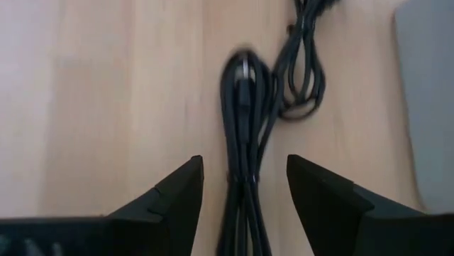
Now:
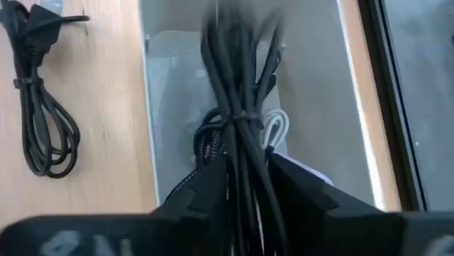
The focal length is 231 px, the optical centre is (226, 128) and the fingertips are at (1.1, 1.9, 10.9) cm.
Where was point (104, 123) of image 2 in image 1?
[354, 79]
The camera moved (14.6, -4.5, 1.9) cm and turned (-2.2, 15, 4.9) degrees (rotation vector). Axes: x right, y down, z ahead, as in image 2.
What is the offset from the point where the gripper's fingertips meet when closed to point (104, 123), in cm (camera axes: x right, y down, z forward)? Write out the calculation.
In image 1: (354, 79)
Lens distortion: small
With the camera's turn undone = (354, 79) rotated by (2.2, -15, -4.9) degrees = (280, 67)
Disparity in x = 280 - 104 = 176 px
Pixels from centre = 280 - 226 = 54 px
Depth = (focal length * move right - pixels from centre * move ahead) / disparity = (231 * 14.6 - 54 * 1.9) / 176 = (3372.6 - 102.6) / 176 = 3270 / 176 = 18.6 cm
Right of the camera = (x - centre x) * depth / focal length = (104 - 226) * 18.6 / 231 = -9.8 cm
Down from the camera = (y - centre y) * depth / focal length = (123 - 128) * 18.6 / 231 = -0.4 cm
Offset = (right, down, depth) - fingertips = (-9.8, -0.4, 18.6) - (1.1, 1.9, 10.9) = (-10.9, -2.3, 7.7) cm
Between the fingers? no
